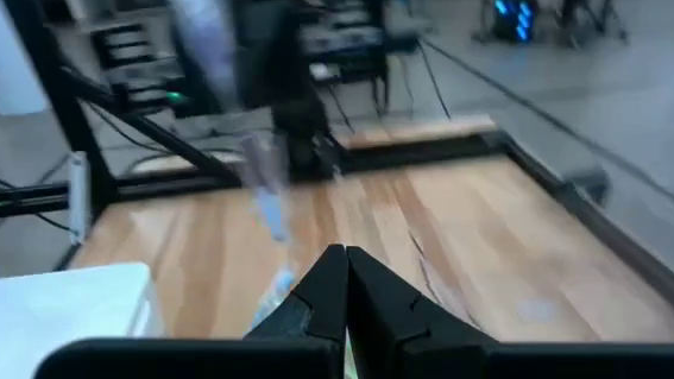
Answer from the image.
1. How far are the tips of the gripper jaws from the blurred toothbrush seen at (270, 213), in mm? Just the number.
141
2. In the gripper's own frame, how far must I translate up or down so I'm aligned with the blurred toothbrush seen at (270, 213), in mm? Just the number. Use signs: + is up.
-41
